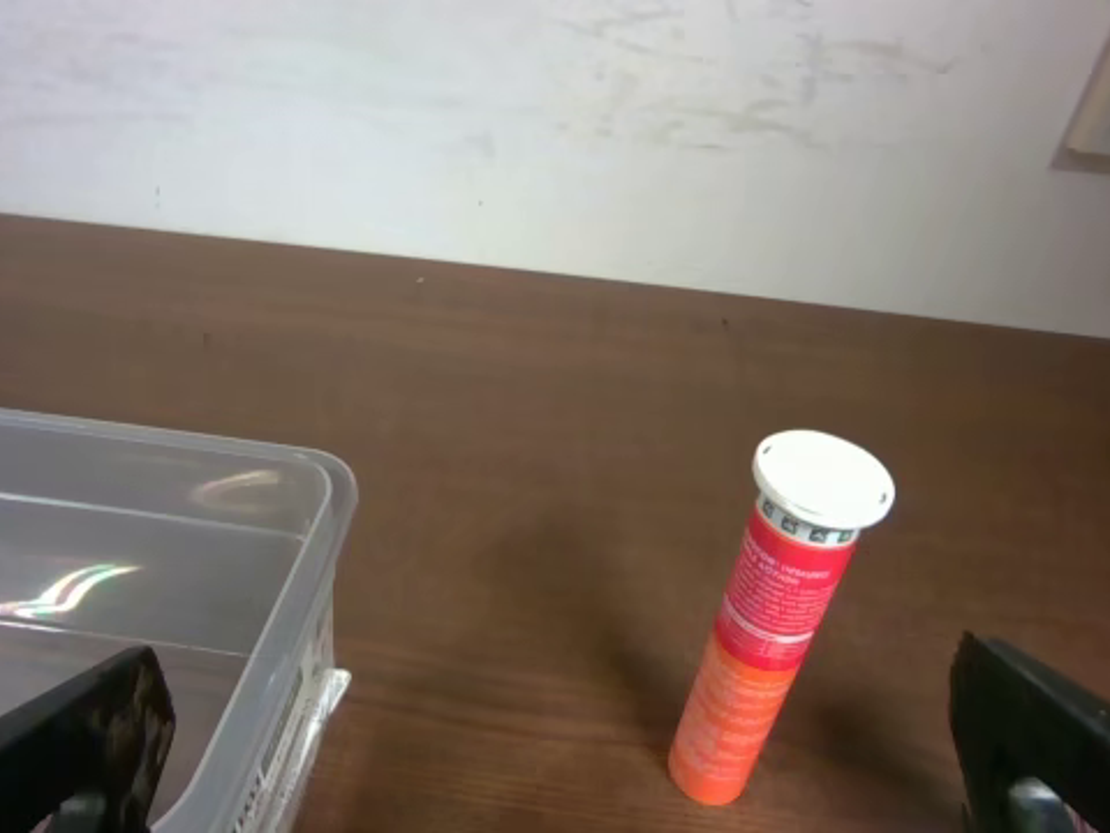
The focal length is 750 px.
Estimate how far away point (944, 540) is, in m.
0.382
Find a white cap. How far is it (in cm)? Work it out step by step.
Pixel: (822, 475)
Endpoints: (758, 447), (886, 511)
Size in the image = √((886 - 758)² + (511 - 447)²) = 143 px
Actual size ≈ 3.3 cm
Distance = focal length × actual size / size in the image = 750 × 3.3 / 143 = 17.3 cm
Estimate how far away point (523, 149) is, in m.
0.576
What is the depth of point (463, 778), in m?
0.256
